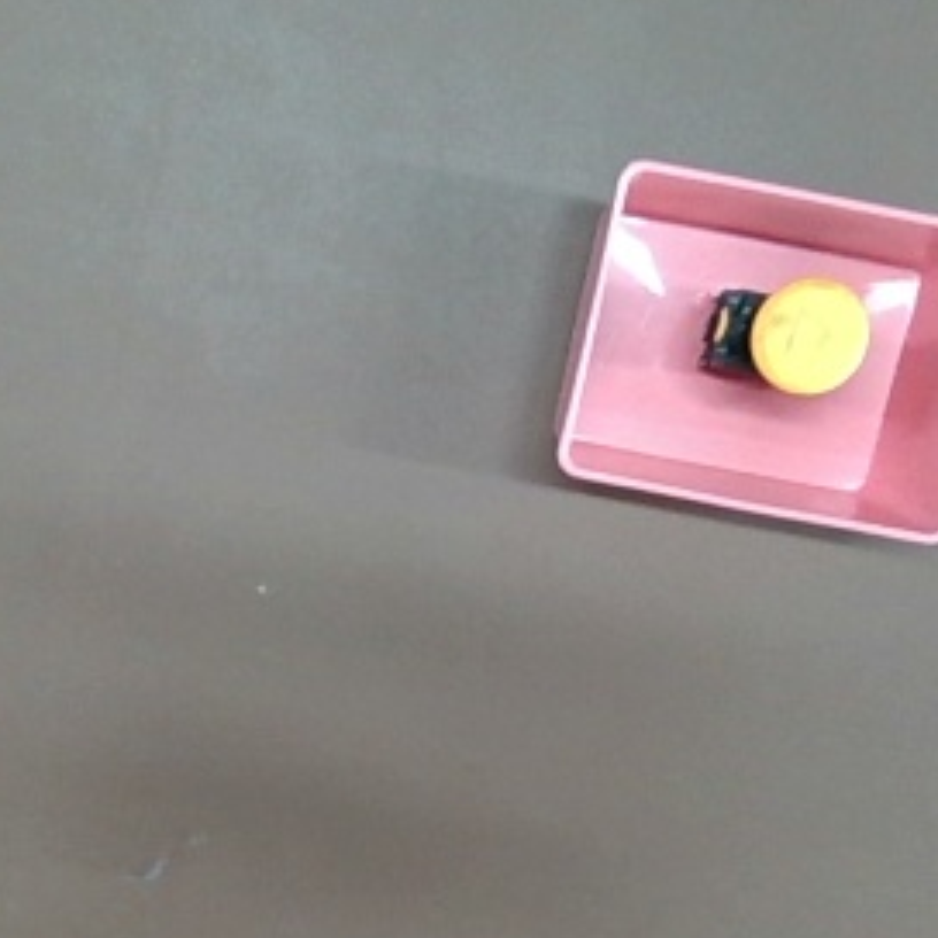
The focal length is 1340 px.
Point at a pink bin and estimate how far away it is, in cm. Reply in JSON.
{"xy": [870, 456], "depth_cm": 53.3}
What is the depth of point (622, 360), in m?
0.530
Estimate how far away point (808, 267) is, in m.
0.519
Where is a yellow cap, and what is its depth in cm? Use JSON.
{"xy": [808, 336], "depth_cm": 44.7}
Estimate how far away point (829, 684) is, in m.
0.557
